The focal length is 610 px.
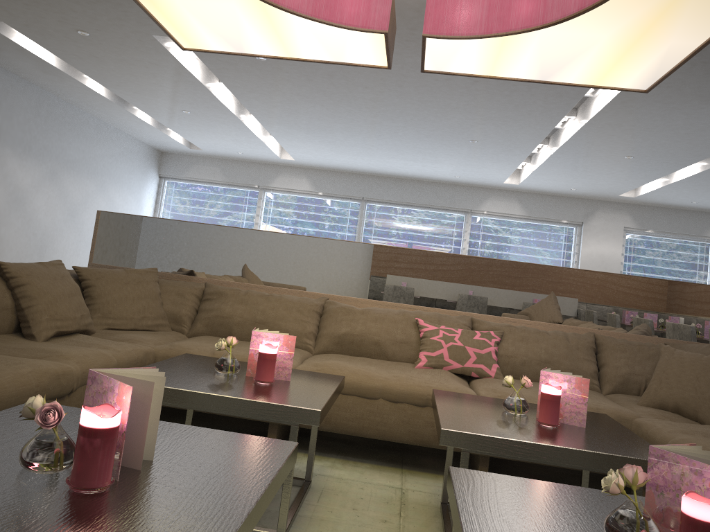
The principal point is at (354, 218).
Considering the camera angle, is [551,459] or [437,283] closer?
[551,459]

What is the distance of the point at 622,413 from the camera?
2.55 m

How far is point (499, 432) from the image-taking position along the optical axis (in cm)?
178

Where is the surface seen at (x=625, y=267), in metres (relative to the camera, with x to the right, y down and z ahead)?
(4.32, 0.80, 9.80)

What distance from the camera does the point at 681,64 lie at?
266cm

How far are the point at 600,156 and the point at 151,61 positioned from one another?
16.1 feet

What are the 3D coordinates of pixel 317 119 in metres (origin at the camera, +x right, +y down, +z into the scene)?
(-0.43, -1.11, 6.91)

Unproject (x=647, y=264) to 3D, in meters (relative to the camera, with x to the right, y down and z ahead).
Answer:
(4.66, 0.74, 9.78)

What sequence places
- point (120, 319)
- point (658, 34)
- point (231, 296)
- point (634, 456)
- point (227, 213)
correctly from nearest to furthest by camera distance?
point (634, 456) → point (658, 34) → point (120, 319) → point (231, 296) → point (227, 213)

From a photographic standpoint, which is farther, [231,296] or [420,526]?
[231,296]

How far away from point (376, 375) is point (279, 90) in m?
3.88

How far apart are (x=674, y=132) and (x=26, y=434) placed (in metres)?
5.88

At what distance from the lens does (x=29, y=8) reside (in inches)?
183

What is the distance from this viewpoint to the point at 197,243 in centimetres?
366

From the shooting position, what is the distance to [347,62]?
10.5 feet

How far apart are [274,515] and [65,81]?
5.98 meters

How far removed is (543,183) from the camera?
902 centimetres

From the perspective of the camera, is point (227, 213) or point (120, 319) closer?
point (120, 319)

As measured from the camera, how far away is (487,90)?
5179mm

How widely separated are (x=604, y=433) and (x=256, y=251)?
7.28ft

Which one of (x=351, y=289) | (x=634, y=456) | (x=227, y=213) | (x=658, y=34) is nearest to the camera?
(x=634, y=456)

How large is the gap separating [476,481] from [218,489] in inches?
21.6

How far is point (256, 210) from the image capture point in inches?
410
